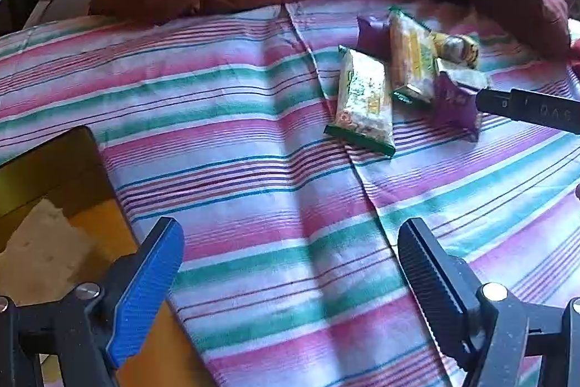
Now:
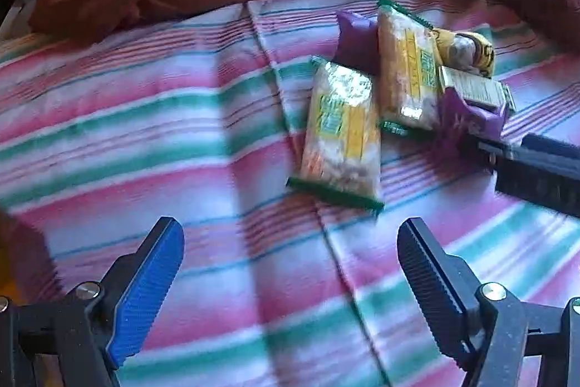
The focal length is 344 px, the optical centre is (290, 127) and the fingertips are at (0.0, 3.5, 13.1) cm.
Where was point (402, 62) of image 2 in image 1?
[408, 51]
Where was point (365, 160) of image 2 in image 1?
[382, 116]
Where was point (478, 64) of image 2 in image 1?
[466, 58]
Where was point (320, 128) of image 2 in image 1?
[349, 92]
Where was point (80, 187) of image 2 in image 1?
[152, 131]
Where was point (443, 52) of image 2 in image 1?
[439, 48]
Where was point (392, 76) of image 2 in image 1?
[400, 60]
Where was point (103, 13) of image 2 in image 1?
[170, 1]
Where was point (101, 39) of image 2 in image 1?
[163, 22]
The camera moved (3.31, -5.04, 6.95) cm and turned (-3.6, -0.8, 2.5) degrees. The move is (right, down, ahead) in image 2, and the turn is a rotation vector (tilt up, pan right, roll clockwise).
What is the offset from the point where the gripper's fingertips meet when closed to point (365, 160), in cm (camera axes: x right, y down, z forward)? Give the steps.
Same point in image 1: (382, 116)
Lens distortion: small
With the camera's turn undone = (382, 116) rotated by (3.6, 0.8, -2.5) degrees = (387, 90)
Disparity in y = 90 - 160 = -70 px
Pixels from centre = 90 - 127 = -37 px
Depth = (focal length · move down - pixels from centre · move ahead) / disparity = (344 · (-5.04) - (-37) · 6.95) / (-70) = (-1733.76 - (-257.15)) / (-70) = -1476.61 / (-70) = 21.1 cm
Right of the camera = (x - centre x) · depth / focal length = (365 - 290) · 21.1 / 344 = 4.6 cm
Down from the camera = (y - centre y) · depth / focal length = (160 - 127) · 21.1 / 344 = 2.0 cm
Offset = (right, down, depth) - fingertips = (4.6, 2.0, 21.1) - (0.0, 3.5, 13.1) = (4.6, -1.5, 8.0) cm
Between the fingers? no
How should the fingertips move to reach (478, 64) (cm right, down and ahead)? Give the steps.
Same point in image 1: (466, 58)
Lens distortion: too large to triangulate
Estimated depth ≈ 25.1 cm
Right of the camera ≈ 15.7 cm
Down from the camera ≈ -5.3 cm
Offset = (right, down, depth) - fingertips = (15.7, -5.3, 25.1) - (0.0, 3.5, 13.1) = (15.7, -8.8, 12.0) cm
Between the fingers? no
